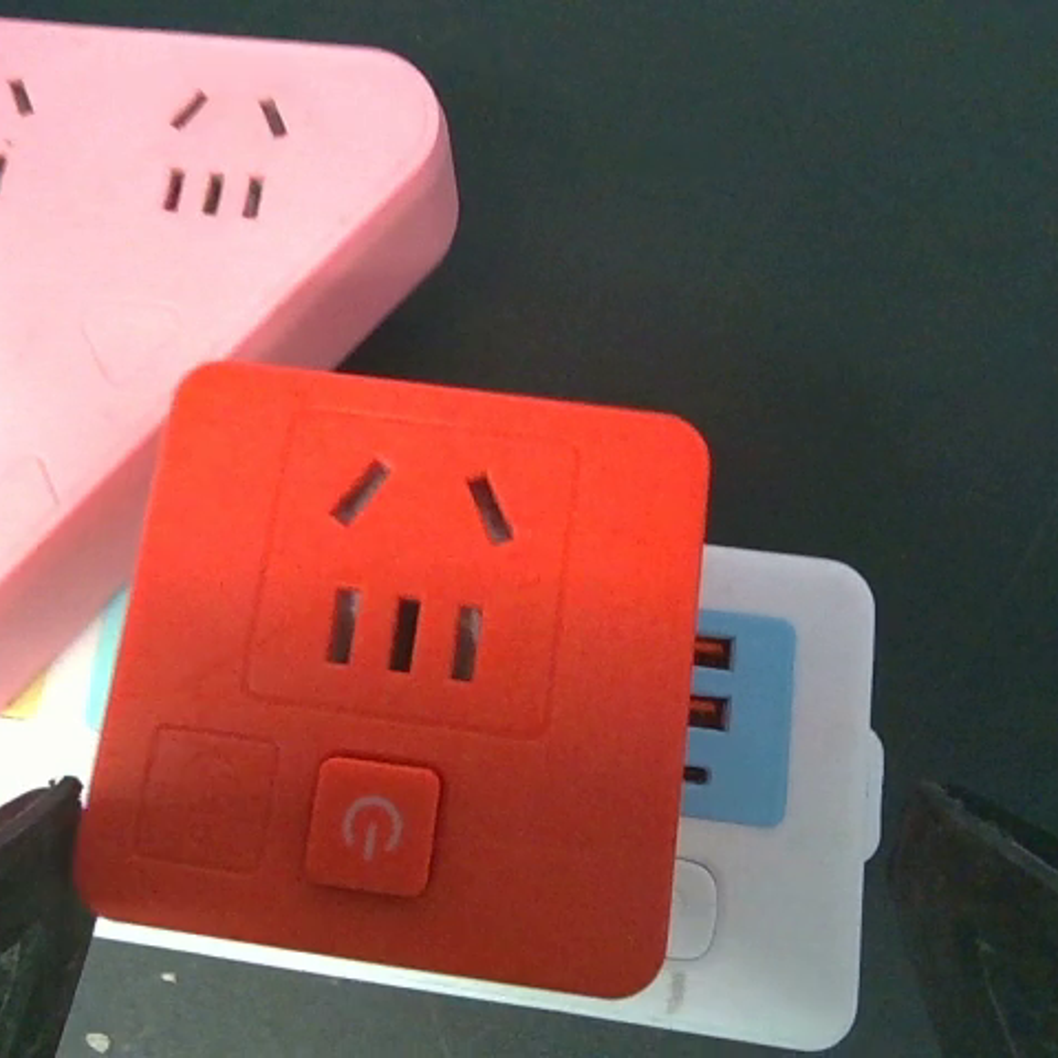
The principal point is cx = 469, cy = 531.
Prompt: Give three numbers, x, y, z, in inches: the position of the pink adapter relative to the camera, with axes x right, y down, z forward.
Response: (-2.6, -1.9, 5.1)

